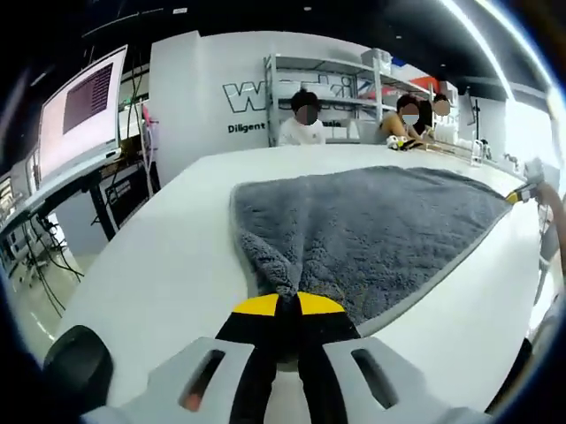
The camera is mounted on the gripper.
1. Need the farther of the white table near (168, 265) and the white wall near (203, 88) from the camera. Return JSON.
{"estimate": "white wall"}
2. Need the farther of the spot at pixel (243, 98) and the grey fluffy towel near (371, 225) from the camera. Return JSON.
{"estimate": "spot at pixel (243, 98)"}
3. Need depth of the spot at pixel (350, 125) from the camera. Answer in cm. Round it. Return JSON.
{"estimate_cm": 245}
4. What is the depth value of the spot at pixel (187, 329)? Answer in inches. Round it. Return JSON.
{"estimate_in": 4}
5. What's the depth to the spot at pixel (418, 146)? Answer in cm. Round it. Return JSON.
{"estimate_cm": 106}
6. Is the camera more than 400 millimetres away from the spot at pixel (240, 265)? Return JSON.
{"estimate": false}
